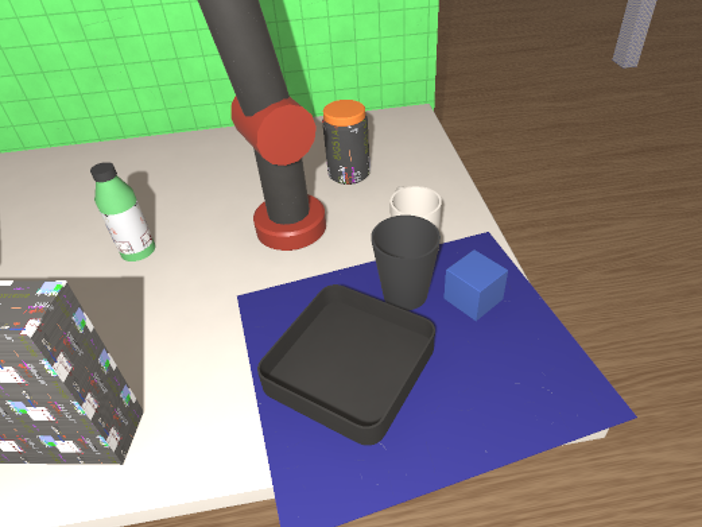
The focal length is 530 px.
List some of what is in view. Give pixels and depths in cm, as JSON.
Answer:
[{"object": "cup", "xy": [407, 272], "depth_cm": 62.7}, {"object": "cube", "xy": [474, 285], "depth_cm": 63.6}, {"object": "tray", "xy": [348, 363], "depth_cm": 62.9}, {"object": "bottle", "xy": [121, 213], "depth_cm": 73.9}]

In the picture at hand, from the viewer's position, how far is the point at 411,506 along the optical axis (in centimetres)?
114.5

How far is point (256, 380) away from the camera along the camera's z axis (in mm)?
623

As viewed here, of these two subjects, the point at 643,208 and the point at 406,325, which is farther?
the point at 643,208

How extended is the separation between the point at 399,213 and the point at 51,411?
445 mm

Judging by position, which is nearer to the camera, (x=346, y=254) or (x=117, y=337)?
(x=117, y=337)

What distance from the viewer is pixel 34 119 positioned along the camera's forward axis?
1.026 m

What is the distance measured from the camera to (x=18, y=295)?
452mm

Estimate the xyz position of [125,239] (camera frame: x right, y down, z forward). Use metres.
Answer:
(-0.323, -0.036, 0.766)

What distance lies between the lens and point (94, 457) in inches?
21.74

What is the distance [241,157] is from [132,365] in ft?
1.566

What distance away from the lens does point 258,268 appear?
30.16 inches

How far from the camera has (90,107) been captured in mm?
1025

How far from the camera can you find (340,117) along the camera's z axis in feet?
2.696

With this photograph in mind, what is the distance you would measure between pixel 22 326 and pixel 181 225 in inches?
17.37

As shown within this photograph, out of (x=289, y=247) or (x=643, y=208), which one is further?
(x=643, y=208)

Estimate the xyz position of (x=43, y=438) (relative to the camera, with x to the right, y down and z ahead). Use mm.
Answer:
(-299, 170, 530)

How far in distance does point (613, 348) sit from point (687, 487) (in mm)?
374
